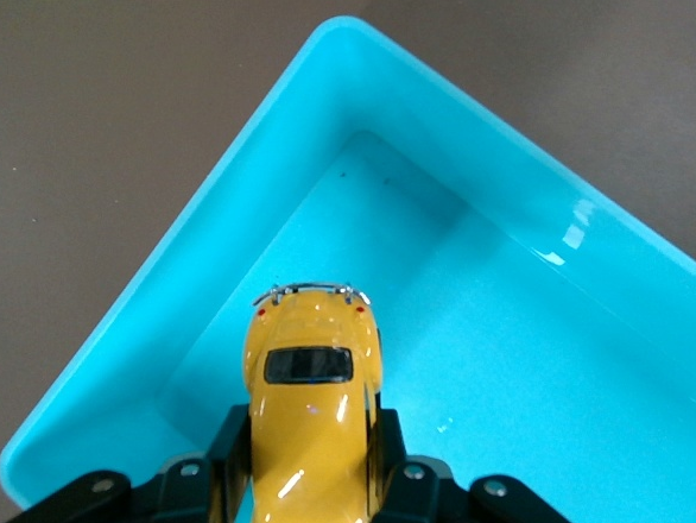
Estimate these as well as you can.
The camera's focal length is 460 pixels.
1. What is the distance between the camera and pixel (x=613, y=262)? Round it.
about 8 in
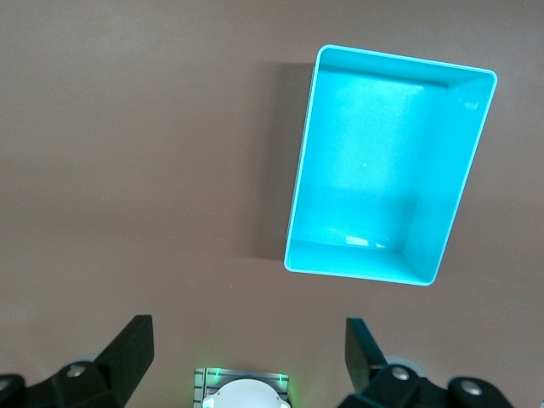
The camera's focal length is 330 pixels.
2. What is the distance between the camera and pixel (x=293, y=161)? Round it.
about 22 in
